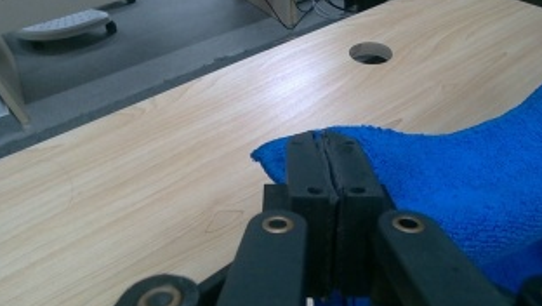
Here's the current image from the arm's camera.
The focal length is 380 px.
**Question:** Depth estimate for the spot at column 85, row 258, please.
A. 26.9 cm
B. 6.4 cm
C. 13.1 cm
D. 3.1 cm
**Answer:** A. 26.9 cm

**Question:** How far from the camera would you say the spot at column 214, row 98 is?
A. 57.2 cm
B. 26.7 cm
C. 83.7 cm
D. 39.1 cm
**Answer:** D. 39.1 cm

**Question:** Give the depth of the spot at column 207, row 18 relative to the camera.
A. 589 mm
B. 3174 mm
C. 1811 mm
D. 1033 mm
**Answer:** C. 1811 mm

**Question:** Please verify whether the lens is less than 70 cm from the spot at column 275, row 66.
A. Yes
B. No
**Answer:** A. Yes

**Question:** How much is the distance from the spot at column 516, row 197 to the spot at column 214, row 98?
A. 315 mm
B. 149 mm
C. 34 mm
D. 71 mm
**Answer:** A. 315 mm

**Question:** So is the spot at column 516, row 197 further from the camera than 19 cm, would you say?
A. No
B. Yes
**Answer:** A. No

